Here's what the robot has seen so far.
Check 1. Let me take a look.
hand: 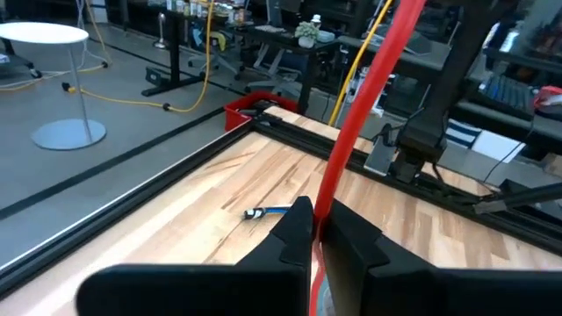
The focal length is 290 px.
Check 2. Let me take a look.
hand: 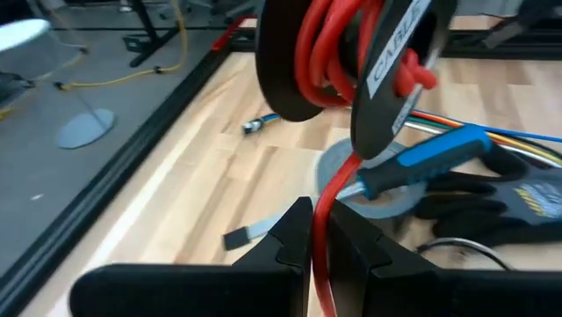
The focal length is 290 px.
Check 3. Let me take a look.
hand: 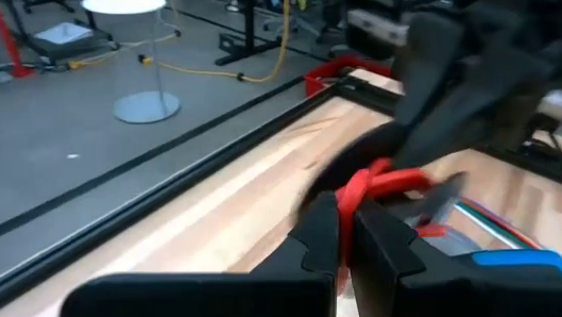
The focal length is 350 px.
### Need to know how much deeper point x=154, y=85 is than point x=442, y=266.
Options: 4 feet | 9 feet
9 feet

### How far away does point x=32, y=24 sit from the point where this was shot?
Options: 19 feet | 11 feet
11 feet

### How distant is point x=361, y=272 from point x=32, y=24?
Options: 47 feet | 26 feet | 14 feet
14 feet

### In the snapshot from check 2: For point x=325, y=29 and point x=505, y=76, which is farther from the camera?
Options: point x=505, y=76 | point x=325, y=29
point x=505, y=76

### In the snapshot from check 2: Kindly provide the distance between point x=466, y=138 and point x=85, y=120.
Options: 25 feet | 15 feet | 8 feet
8 feet

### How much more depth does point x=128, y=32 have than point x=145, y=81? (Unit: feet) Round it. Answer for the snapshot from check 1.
5 feet.

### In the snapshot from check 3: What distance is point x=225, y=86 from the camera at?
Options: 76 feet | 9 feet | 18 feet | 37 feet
9 feet

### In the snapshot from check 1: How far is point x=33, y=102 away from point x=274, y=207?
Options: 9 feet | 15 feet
9 feet

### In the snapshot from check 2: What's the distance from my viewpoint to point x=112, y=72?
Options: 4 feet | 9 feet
9 feet

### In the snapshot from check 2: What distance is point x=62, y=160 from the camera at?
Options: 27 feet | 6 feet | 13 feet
6 feet

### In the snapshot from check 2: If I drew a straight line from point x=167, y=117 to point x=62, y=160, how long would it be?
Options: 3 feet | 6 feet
6 feet

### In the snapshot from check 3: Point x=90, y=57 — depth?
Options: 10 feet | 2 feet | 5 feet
10 feet

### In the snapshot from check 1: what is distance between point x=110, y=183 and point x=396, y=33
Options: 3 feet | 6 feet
6 feet

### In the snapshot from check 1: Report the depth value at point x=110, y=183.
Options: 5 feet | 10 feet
5 feet

